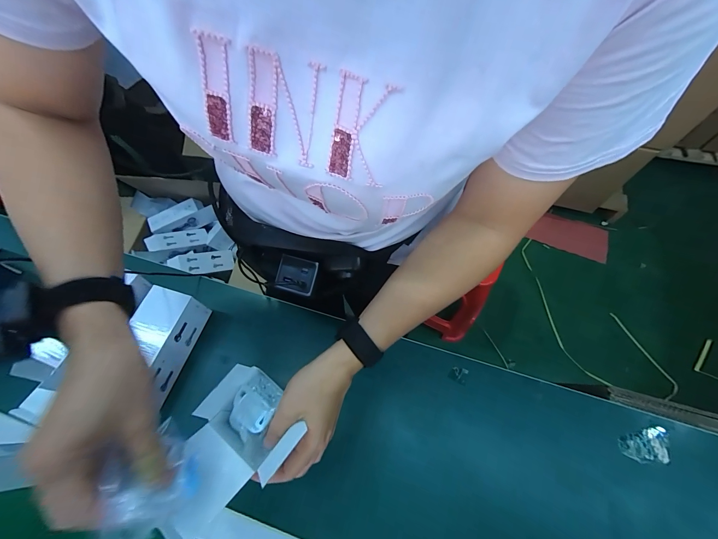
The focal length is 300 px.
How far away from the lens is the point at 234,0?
145 millimetres

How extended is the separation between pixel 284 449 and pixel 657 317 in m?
1.946

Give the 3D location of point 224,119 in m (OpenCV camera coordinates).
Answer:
(-0.079, -0.088, 0.179)

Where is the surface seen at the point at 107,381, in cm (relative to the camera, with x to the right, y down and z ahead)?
(-17.7, 7.9, 21.5)

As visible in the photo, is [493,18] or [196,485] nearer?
[493,18]

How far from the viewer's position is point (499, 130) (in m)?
0.169

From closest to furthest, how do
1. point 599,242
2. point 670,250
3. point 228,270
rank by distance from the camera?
point 228,270 < point 599,242 < point 670,250

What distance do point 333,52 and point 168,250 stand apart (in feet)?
3.425

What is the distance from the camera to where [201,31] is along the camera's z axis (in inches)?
5.93

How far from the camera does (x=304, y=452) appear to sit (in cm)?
29.8

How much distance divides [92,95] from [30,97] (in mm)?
41

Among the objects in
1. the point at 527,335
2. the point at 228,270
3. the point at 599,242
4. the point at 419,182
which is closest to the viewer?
the point at 419,182

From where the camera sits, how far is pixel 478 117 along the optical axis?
0.527 ft

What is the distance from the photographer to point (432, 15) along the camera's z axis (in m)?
0.134

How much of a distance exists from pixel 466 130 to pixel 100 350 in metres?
0.285

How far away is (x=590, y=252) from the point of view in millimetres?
1441

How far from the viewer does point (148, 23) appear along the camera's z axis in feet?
0.501

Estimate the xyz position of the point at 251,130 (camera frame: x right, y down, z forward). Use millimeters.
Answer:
(-64, -82, 181)

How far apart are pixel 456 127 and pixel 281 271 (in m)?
0.284

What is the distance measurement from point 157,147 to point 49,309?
0.887 metres

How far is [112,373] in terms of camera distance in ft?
0.715

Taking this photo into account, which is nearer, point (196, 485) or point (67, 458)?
point (67, 458)

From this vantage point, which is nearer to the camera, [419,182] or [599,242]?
[419,182]
